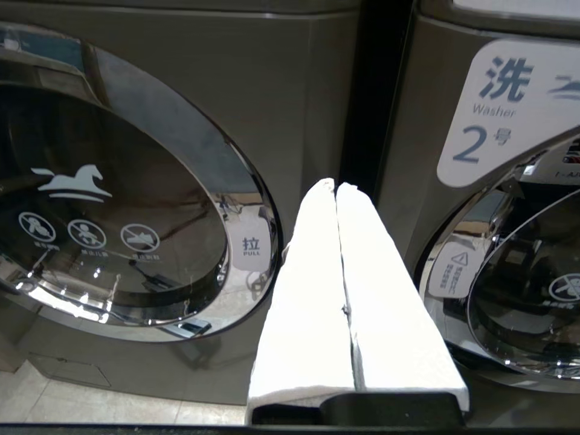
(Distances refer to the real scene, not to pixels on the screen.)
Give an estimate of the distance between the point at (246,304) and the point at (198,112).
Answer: 32.6 centimetres
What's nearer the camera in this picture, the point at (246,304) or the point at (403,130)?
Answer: the point at (403,130)
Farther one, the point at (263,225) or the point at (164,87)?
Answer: the point at (263,225)
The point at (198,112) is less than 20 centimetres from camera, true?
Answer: no
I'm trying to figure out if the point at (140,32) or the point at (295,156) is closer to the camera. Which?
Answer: the point at (140,32)
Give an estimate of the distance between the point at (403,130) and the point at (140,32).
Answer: 26.2 centimetres
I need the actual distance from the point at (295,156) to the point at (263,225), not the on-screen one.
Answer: 11.2 centimetres
